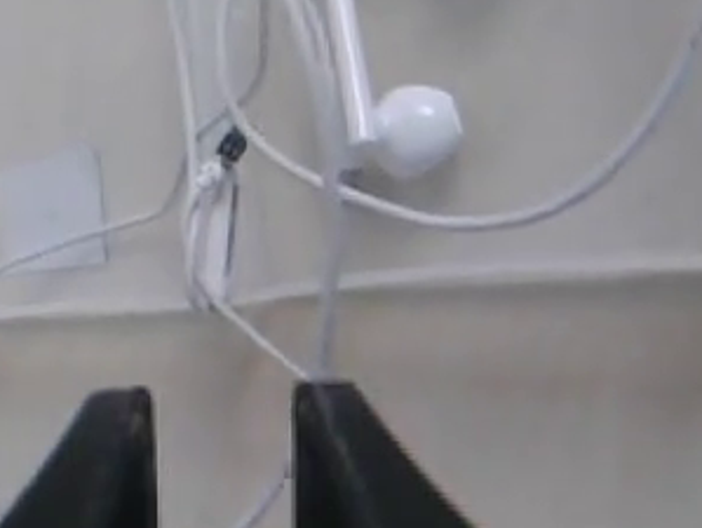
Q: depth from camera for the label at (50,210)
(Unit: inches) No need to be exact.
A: Approximately 10 inches
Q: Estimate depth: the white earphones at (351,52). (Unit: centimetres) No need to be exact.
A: Approximately 21 centimetres
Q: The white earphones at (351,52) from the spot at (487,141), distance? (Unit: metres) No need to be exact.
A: Approximately 0.03 metres
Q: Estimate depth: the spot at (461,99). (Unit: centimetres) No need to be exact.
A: Approximately 21 centimetres
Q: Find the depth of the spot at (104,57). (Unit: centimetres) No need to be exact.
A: Approximately 24 centimetres
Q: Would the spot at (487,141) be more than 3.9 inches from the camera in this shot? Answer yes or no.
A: Yes
